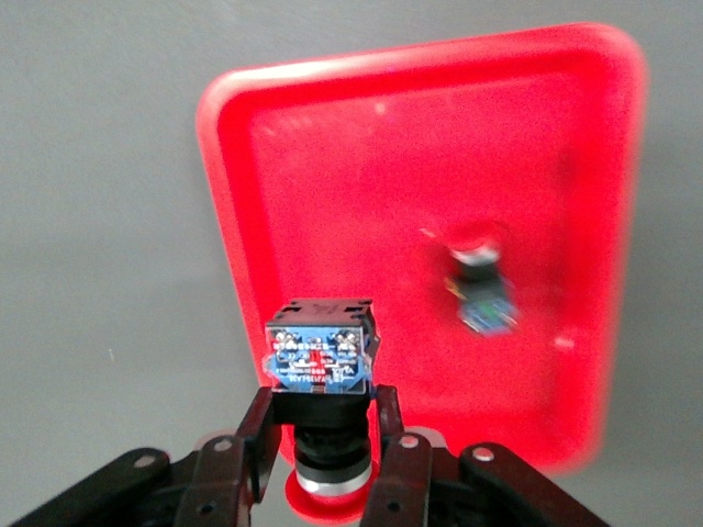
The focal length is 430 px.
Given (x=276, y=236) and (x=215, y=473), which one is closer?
(x=215, y=473)

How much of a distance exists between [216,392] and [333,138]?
0.812ft

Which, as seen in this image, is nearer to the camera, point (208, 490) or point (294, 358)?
point (208, 490)

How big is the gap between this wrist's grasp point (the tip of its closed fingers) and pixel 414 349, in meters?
0.190

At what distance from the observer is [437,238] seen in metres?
0.306

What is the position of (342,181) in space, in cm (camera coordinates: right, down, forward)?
(-0.9, -6.0, 29.6)

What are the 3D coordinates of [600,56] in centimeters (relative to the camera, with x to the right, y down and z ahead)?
(13.7, -11.8, 23.5)

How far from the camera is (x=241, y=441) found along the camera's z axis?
4.73 inches

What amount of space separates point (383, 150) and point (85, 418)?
0.384 metres

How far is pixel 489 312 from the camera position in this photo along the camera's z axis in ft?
0.971

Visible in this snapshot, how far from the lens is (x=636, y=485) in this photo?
0.380 metres

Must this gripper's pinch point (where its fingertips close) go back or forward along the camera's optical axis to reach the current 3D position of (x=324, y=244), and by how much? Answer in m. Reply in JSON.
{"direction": "forward", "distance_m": 0.151}

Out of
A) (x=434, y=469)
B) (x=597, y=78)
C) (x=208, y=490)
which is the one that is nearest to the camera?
(x=208, y=490)

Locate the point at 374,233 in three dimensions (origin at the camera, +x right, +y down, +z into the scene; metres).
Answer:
(0.014, -0.025, 0.309)

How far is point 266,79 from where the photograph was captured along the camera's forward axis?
253mm

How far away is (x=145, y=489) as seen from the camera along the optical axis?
103 millimetres

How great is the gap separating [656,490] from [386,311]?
0.300 meters

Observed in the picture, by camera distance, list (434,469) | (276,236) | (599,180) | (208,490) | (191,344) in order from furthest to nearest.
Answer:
(191,344), (276,236), (599,180), (434,469), (208,490)

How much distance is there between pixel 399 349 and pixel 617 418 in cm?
19.4

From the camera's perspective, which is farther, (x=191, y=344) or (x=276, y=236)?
(x=191, y=344)

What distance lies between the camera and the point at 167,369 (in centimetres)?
37.8

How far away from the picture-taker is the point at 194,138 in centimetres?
29.6

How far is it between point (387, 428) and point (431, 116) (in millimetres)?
210

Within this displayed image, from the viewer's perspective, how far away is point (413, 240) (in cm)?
30.9

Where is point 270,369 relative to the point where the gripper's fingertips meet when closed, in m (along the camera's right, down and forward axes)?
(-0.018, -0.028, -0.022)

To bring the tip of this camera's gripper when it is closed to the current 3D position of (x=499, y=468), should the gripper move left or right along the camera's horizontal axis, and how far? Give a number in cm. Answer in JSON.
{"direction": "right", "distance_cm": 4.6}

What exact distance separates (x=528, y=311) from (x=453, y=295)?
59 millimetres
